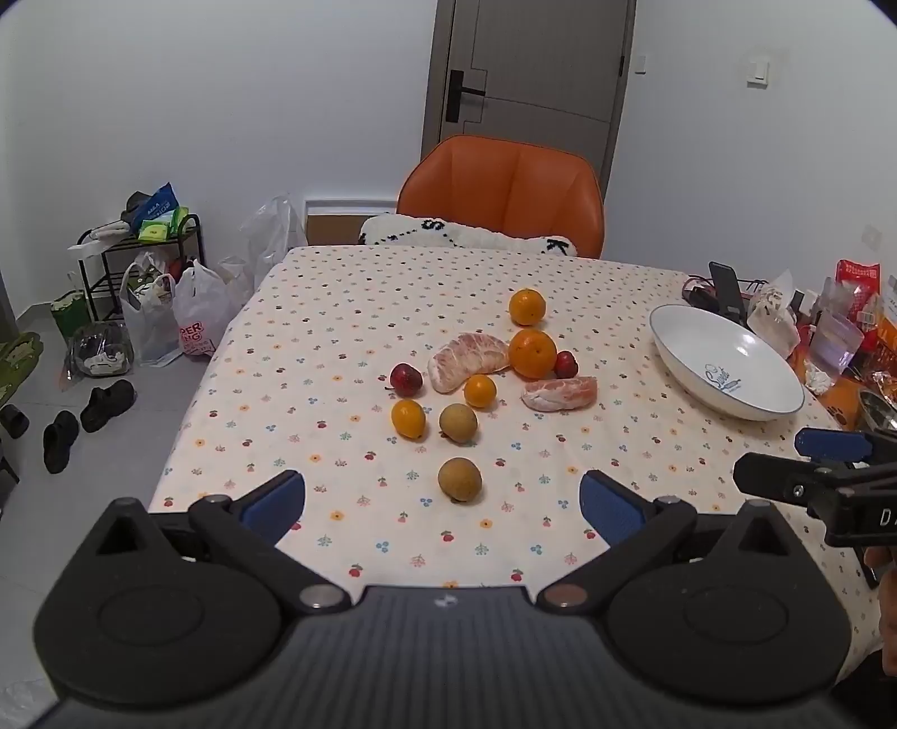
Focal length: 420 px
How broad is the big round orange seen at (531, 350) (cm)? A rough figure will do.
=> 4cm
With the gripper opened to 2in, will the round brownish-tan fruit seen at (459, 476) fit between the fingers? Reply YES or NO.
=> YES
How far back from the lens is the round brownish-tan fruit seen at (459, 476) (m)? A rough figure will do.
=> 0.25m
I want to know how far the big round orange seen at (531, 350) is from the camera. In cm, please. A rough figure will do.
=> 35cm
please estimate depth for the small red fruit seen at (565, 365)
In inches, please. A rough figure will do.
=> 14in
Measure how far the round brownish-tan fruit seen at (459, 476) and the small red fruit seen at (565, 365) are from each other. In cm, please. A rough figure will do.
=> 17cm
